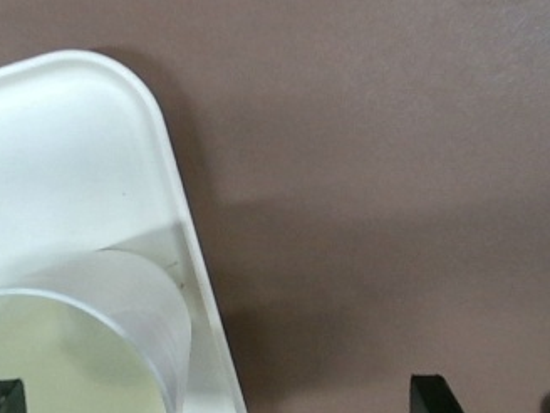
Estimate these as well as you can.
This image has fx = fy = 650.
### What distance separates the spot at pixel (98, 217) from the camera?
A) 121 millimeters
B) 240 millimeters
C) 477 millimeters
B

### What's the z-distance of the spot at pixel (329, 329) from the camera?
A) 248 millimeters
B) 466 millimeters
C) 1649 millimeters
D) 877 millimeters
A

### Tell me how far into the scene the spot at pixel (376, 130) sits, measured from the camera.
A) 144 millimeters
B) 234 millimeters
B

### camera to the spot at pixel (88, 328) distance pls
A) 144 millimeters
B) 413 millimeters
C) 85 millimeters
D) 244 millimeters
D

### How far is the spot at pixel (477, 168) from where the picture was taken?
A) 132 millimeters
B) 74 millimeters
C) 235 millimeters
C

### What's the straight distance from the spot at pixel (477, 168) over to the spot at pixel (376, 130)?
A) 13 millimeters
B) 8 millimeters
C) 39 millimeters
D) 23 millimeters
C

